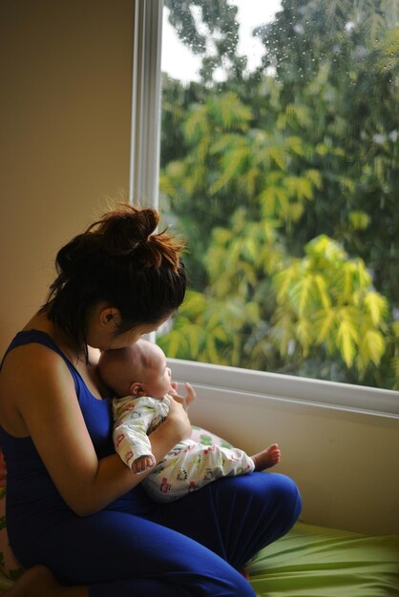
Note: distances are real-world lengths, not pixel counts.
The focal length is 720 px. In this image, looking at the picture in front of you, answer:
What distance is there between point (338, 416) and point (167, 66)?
132cm

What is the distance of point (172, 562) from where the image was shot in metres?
1.60

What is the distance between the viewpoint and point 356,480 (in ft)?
7.64

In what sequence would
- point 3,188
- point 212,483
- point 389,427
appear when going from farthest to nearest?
1. point 3,188
2. point 389,427
3. point 212,483

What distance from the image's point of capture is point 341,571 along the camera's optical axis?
6.49ft

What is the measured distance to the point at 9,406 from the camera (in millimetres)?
1624

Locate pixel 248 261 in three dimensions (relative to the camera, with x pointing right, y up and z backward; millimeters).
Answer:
(170, 127, -2469)

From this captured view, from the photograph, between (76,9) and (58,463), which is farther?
(76,9)

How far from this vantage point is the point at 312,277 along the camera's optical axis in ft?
7.82

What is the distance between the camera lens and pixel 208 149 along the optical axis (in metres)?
2.47

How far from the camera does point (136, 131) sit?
2.46 m

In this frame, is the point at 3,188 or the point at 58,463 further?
the point at 3,188

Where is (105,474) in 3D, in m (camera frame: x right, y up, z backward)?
(-0.21, -0.40, -1.61)

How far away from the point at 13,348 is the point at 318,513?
127 cm

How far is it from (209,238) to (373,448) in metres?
0.89

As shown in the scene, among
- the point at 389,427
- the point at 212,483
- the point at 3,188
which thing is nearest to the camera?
the point at 212,483

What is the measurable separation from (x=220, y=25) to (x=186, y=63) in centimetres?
17

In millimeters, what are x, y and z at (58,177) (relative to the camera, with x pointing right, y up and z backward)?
(-507, 435, -2576)

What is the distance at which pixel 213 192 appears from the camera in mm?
2488

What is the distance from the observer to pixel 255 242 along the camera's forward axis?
2.45 m

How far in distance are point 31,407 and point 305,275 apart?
1139 mm

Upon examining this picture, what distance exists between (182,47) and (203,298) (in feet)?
2.86

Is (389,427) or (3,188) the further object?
(3,188)
